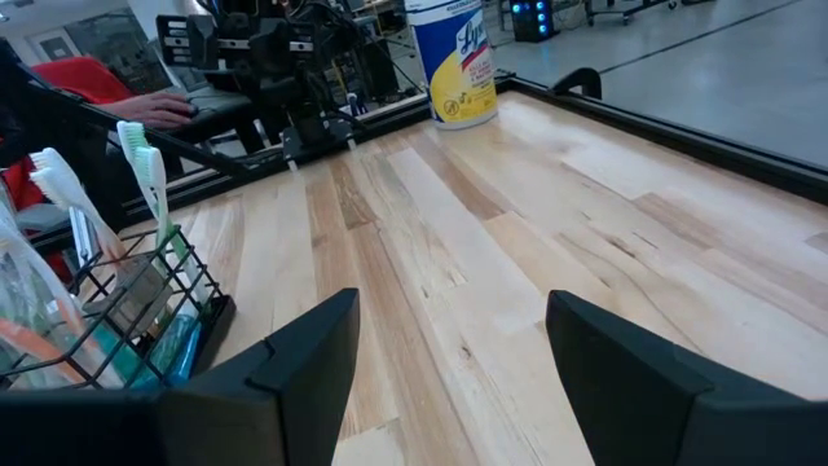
### Would moving the gripper 0.36 m in its pointing direction leave it still before the toothbrush at pixel (56,180)?
no

### Relative to the gripper, how far over to the left or right is the toothbrush at pixel (56,180)?
left by 0.248 m

